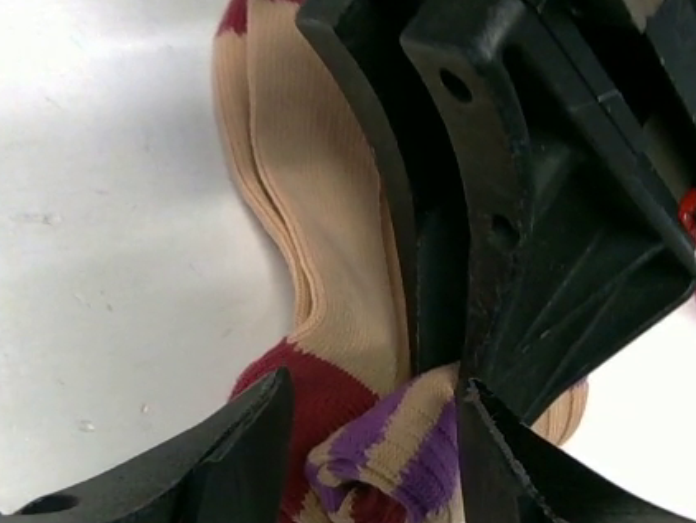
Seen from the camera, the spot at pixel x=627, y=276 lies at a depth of 15.6 centimetres.
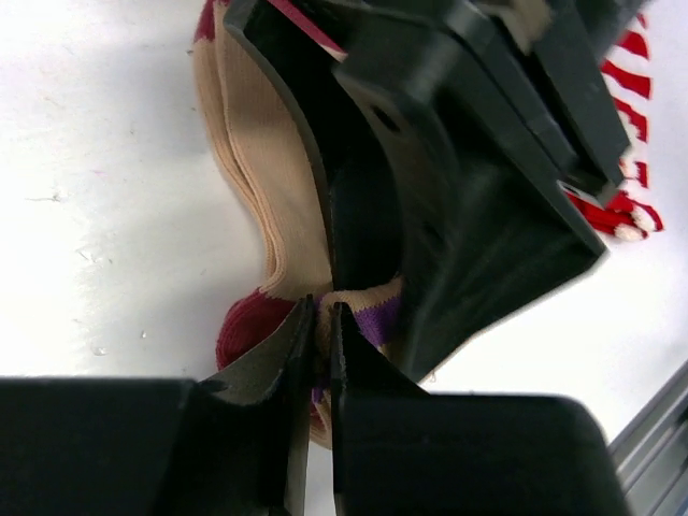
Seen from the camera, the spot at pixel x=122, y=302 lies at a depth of 14.8 centimetres.
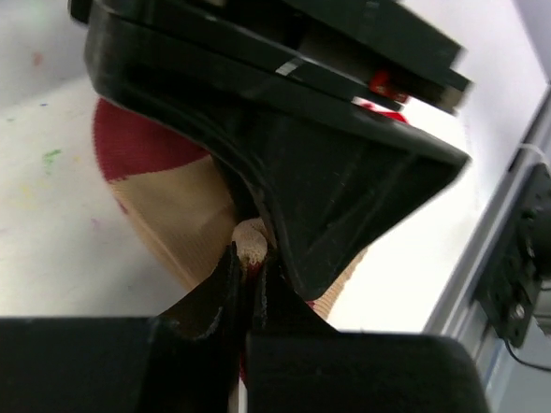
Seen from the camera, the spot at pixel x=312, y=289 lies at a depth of 13.1 centimetres.
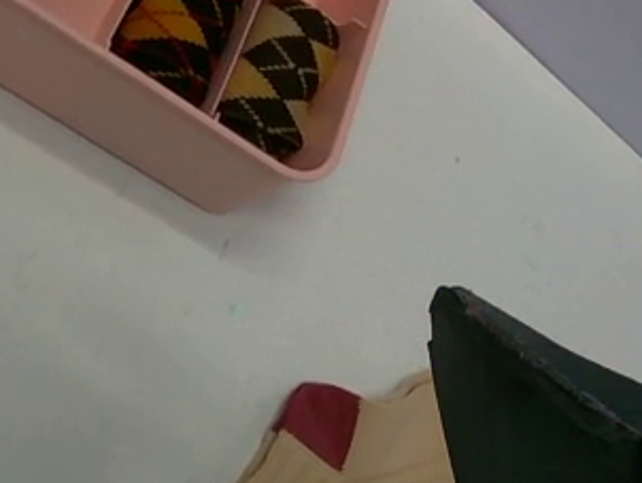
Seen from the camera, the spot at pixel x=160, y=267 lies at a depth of 42.6 centimetres.
